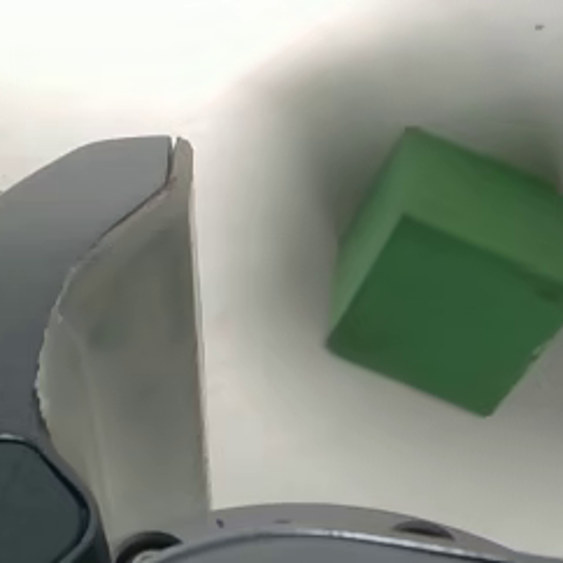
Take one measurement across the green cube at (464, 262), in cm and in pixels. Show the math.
Physical size: about 5.5 cm
Edges: (412, 386), (506, 163)
Size in the image = sqrt((506 - 412)^2 + (386 - 163)^2) = 242 px
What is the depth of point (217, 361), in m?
0.261
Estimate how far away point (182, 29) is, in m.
0.207
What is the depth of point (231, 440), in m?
0.277
